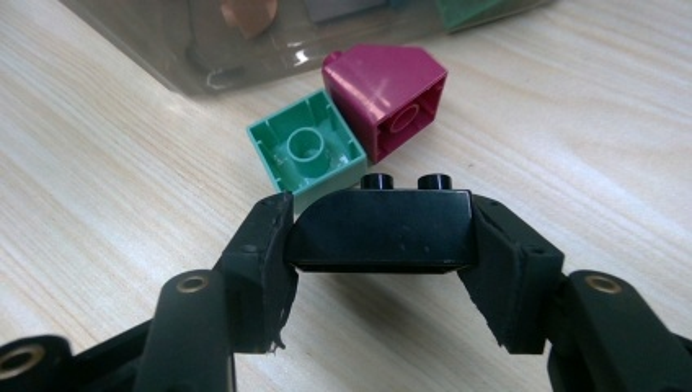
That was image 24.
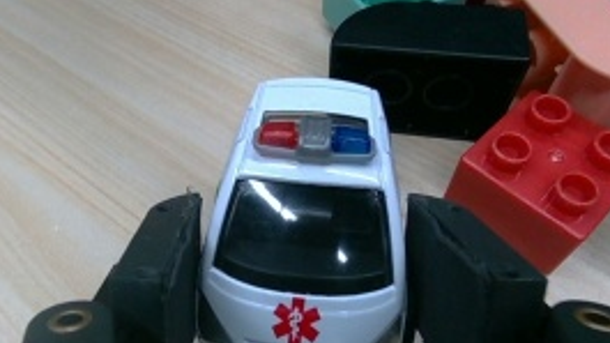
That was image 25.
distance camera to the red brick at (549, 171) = 12 centimetres
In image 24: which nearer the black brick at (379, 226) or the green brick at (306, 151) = the black brick
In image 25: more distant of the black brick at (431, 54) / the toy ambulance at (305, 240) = the black brick
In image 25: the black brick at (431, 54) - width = 5 centimetres
